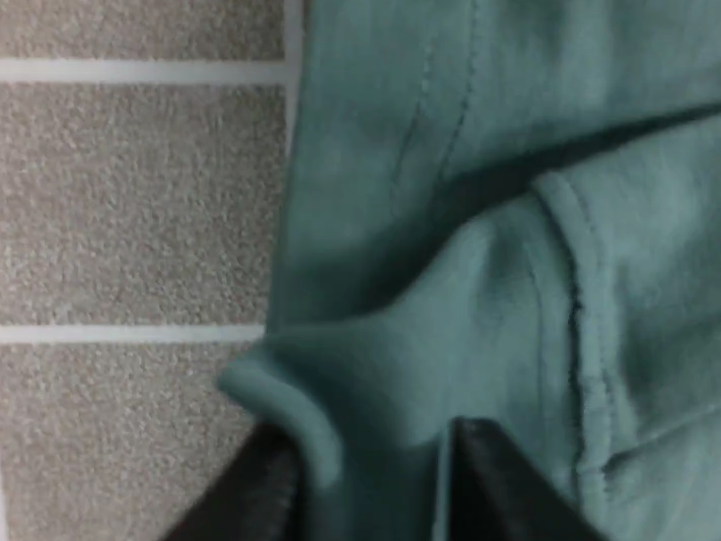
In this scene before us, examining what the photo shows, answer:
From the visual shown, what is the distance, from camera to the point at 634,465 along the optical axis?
0.467 feet

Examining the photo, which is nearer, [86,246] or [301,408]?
[301,408]

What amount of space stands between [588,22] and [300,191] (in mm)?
48

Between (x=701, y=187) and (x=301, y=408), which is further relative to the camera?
(x=701, y=187)

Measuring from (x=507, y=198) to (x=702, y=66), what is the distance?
0.034 meters

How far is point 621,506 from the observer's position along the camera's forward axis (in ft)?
0.472

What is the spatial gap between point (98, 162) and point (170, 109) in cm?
1.3

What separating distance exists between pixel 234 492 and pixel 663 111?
0.289ft

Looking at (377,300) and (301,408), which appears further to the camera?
(377,300)

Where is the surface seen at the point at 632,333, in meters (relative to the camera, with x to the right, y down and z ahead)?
(0.041, 0.010, 0.140)

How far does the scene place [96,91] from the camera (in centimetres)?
13.3

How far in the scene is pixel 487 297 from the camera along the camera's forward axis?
13.4 centimetres

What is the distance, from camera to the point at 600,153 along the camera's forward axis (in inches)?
5.36

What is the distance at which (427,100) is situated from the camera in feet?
0.429

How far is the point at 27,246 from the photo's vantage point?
0.137m

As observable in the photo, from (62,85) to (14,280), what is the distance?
0.099ft

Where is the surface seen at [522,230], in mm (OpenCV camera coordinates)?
(24, -6, 135)

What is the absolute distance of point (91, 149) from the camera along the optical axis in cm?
13.5

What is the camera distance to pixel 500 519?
0.271 feet

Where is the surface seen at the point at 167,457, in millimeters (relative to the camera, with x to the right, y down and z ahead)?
(-31, 30, 146)

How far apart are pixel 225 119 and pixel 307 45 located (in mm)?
16
